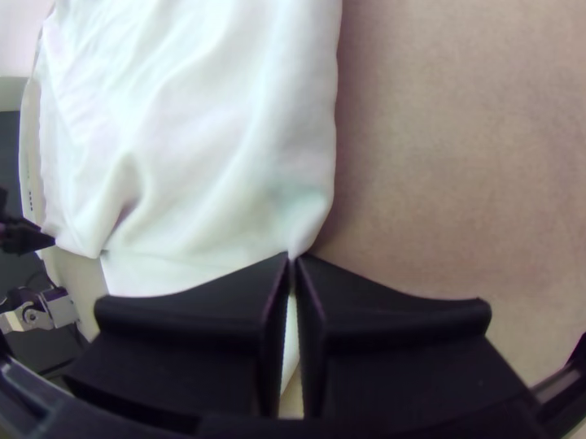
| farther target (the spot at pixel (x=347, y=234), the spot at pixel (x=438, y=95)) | The spot at pixel (x=347, y=234). |
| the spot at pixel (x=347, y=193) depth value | 10.1 cm. |
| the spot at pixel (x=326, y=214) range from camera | 9.8 cm. |
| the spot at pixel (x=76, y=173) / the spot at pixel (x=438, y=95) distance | 22.7 cm. |
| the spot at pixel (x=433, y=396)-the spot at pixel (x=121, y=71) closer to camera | The spot at pixel (x=433, y=396). |
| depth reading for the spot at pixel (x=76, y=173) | 16.1 cm. |
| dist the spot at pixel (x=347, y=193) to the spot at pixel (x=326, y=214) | 1.2 cm. |
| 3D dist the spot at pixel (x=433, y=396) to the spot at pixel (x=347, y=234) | 7.8 cm. |
